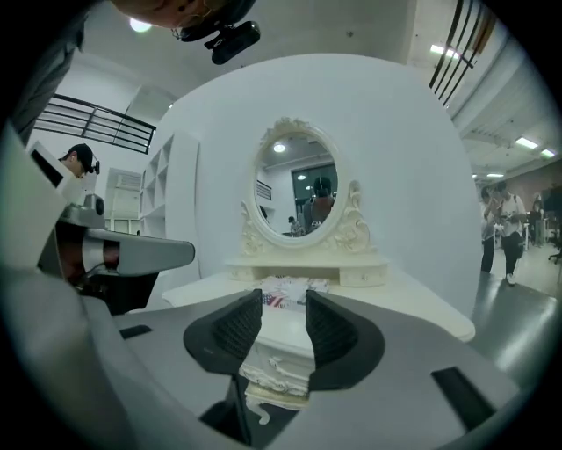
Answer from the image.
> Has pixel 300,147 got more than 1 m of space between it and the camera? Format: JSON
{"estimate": false}
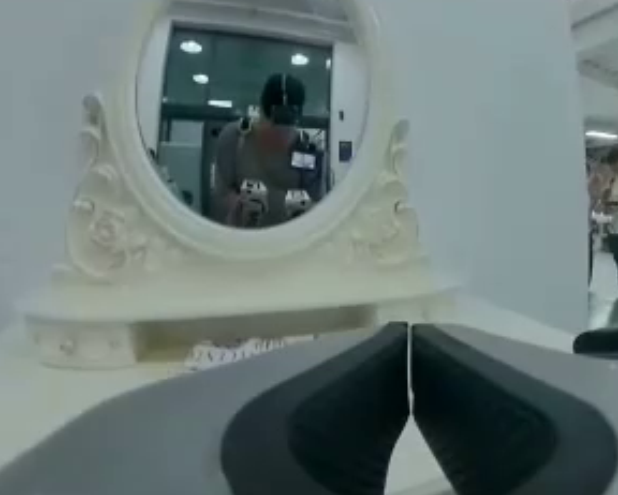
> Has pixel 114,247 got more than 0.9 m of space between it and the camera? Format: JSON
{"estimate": false}
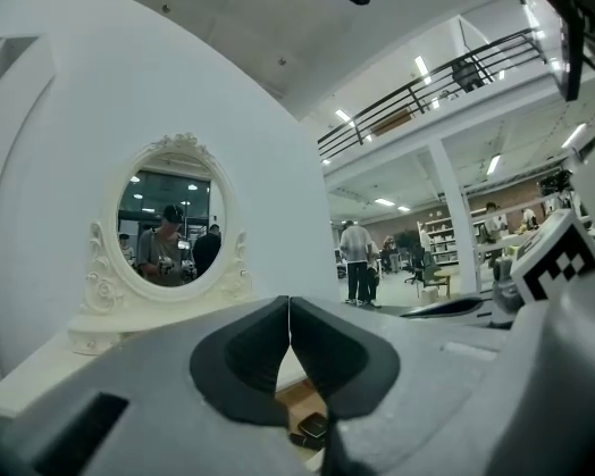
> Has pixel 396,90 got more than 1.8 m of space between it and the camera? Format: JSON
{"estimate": true}
